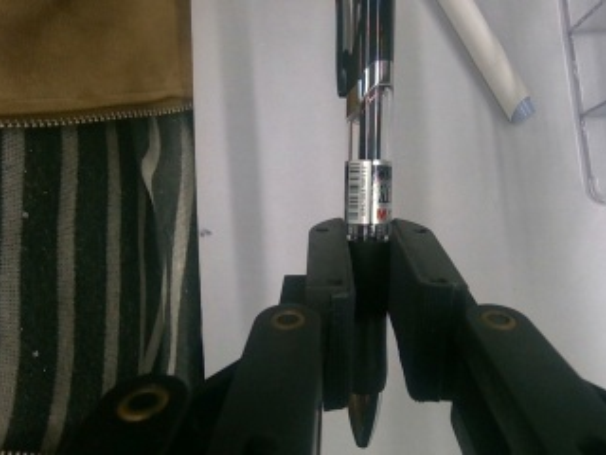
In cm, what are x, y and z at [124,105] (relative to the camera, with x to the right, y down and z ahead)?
(-8.6, -5.9, 20.1)

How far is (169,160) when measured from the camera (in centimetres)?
22.9

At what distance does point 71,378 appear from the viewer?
0.643ft

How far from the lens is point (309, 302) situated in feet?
0.234

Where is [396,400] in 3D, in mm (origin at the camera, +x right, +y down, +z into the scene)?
(43, 79, 185)

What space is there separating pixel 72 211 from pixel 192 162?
61 mm

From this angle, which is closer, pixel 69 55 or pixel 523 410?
pixel 523 410

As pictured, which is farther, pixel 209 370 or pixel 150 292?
pixel 150 292

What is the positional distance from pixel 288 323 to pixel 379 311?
27 mm

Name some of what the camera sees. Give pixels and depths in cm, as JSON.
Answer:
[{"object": "glossy black plastic pen", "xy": [372, 124], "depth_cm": 8.2}]

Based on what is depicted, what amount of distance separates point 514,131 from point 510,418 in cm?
17.4

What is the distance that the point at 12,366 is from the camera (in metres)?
0.175

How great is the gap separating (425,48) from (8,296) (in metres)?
0.214

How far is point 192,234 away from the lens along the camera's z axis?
0.665 feet

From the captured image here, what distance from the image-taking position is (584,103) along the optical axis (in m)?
0.190

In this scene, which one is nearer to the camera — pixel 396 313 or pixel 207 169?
pixel 396 313

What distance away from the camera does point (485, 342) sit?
2.37 inches

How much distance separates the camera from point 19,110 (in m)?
0.169
